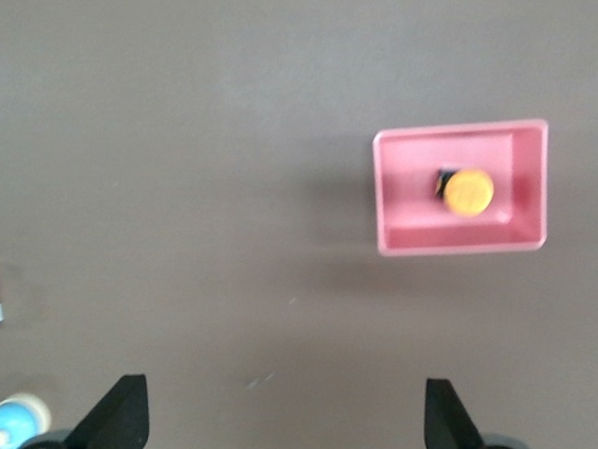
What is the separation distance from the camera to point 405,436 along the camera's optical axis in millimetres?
529

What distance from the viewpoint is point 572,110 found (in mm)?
442

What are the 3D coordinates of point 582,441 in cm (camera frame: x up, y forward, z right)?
(-23.7, 50.1, 31.0)

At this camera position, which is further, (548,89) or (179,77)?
(179,77)

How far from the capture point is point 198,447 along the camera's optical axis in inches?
22.38

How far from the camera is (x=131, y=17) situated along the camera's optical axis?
19.10 inches

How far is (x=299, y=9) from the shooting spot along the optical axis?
46.0 centimetres

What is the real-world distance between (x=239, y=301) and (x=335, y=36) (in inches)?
11.66

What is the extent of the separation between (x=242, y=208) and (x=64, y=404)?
33.3 cm

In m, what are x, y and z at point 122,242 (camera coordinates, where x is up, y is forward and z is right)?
(-0.020, 0.533, -0.195)

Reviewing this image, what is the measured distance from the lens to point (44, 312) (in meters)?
0.564

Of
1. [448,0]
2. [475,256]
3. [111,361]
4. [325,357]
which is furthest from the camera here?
[111,361]

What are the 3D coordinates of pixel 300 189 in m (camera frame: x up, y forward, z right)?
(0.037, 0.495, 0.002)

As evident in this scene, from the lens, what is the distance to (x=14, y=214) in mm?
545

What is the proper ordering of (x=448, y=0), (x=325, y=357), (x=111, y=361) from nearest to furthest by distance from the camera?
1. (x=448, y=0)
2. (x=325, y=357)
3. (x=111, y=361)

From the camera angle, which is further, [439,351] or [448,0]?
[439,351]

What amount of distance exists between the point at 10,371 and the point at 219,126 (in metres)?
0.396

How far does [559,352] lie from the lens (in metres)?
0.488

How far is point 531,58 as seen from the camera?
439mm

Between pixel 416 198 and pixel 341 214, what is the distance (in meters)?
0.078

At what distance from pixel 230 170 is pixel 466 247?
0.818 ft

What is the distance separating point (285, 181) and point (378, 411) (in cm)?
27.7

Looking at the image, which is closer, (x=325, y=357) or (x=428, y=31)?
(x=428, y=31)
